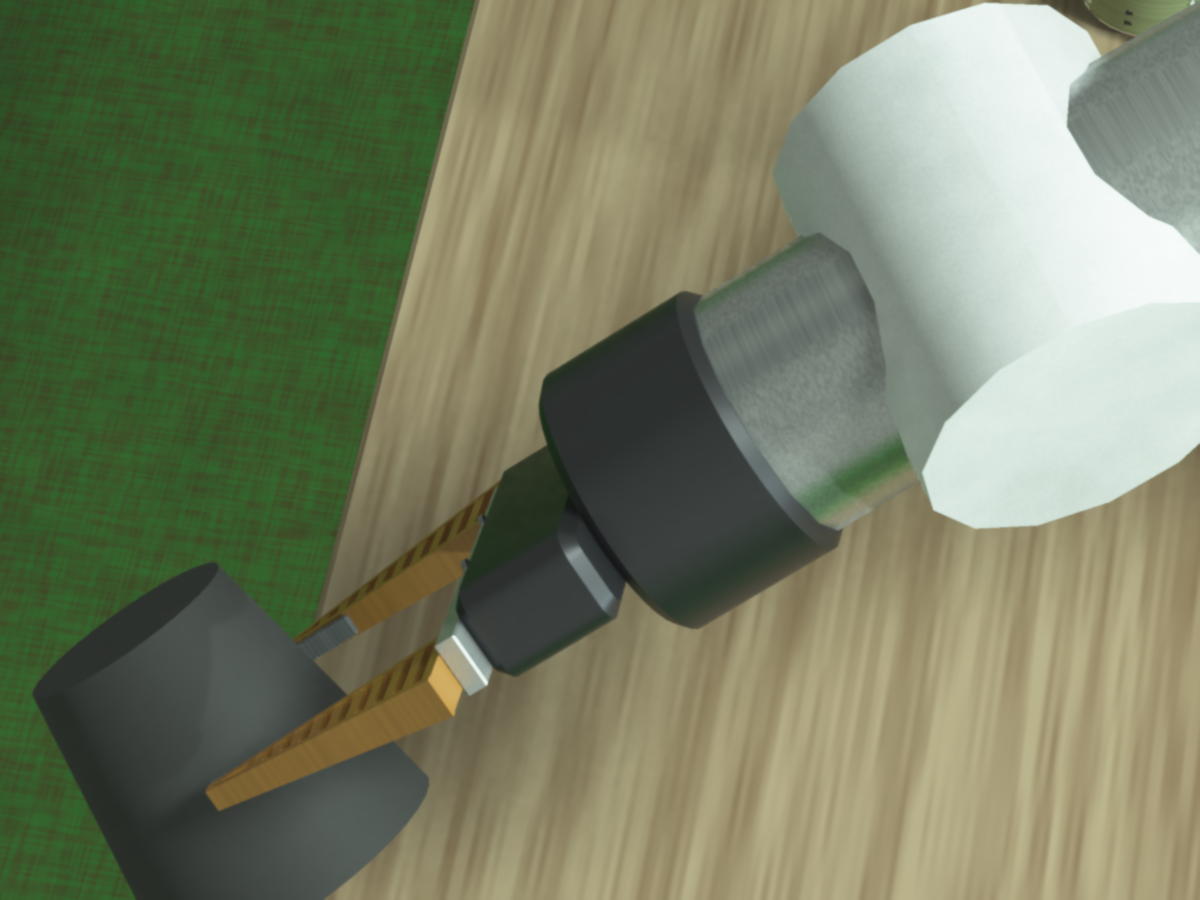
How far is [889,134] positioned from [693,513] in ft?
0.33

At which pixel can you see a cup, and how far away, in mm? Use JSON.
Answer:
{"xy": [200, 720], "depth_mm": 979}

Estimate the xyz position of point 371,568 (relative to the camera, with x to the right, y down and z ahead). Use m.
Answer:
(-0.070, 0.036, 1.209)

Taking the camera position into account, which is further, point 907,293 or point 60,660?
point 60,660

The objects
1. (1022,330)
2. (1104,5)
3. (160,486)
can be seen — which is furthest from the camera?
(160,486)

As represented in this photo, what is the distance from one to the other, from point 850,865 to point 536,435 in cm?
17.7

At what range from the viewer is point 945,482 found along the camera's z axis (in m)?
0.93

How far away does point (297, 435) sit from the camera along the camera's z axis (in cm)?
235.2

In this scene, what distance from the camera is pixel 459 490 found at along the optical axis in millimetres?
1224

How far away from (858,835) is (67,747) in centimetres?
26.9

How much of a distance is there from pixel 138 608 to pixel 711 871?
0.711ft

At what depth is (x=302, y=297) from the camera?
2.41m

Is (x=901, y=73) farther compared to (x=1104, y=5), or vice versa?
(x=1104, y=5)

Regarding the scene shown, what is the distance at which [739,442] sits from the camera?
93.7cm

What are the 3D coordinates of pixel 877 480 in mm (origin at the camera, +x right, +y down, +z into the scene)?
(67, 7, 949)

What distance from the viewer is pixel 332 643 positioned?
1046 mm

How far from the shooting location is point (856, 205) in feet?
3.07

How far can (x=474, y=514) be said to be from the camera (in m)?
1.05
